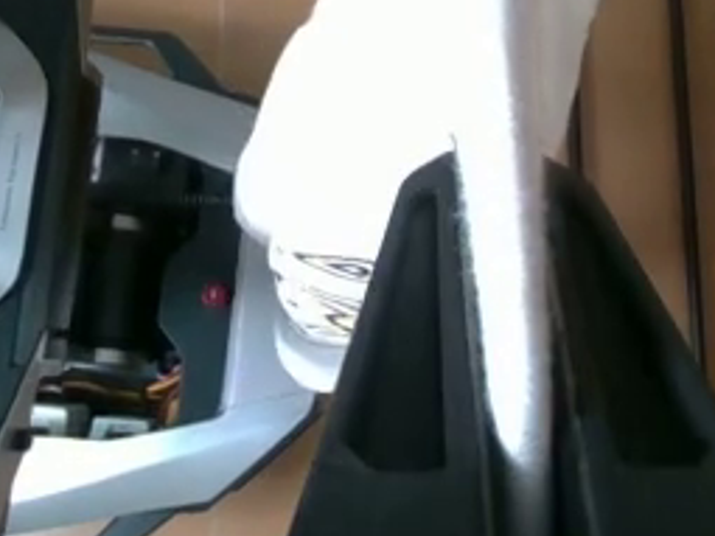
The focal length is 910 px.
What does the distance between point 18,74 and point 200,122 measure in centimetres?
60.4

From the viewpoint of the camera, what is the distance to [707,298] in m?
1.230

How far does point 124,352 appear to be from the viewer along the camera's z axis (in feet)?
3.394

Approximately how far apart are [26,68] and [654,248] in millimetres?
1019

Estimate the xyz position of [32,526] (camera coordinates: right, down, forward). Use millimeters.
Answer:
(-330, 262, 965)

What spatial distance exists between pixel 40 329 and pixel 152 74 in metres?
0.653

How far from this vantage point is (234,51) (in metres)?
1.233

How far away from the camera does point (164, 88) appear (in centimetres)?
99.5

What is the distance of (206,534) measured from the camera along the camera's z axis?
4.141 feet

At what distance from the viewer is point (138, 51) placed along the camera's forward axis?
1021 mm

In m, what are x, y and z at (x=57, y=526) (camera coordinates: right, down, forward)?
(-0.307, 0.265, 0.973)

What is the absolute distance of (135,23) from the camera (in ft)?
4.040

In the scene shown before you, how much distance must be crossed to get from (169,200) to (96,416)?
25.7 centimetres

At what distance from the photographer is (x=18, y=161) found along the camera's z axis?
38.6cm

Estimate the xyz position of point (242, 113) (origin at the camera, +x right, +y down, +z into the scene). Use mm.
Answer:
(-123, -170, 994)

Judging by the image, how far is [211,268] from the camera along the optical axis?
39.63 inches
